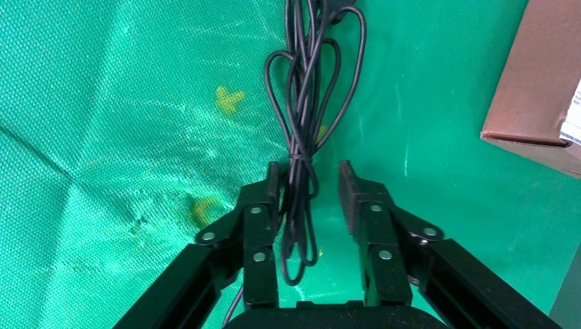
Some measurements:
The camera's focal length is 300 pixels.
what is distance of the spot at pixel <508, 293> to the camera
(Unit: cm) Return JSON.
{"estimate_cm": 7.3}
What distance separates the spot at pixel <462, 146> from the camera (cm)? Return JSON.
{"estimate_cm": 20.9}
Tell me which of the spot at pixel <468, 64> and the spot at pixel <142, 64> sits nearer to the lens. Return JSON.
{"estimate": "spot at pixel <142, 64>"}
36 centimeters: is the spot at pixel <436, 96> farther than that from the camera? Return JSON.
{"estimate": false}
